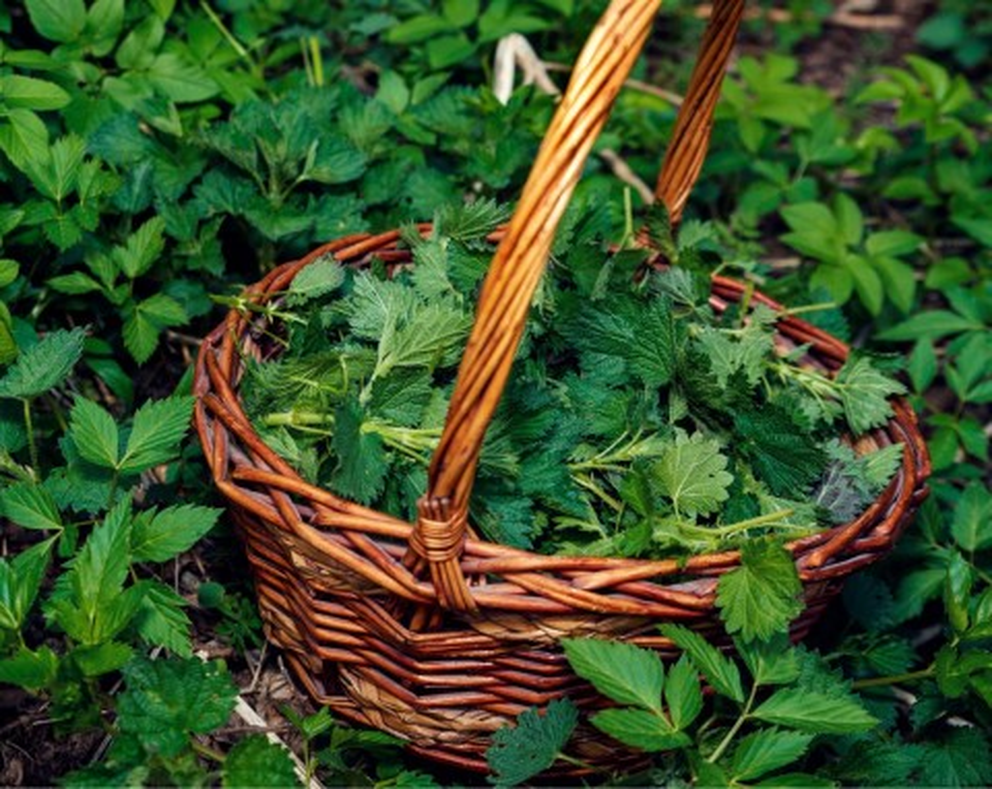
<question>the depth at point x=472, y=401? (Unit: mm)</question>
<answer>885 mm</answer>
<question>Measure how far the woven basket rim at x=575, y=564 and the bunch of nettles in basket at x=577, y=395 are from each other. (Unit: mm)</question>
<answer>151 mm</answer>
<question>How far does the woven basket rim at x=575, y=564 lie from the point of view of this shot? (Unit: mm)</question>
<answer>925 mm</answer>
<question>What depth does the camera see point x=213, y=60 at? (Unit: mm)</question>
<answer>1313 mm</answer>
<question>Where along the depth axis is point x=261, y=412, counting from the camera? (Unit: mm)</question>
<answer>1022 mm</answer>
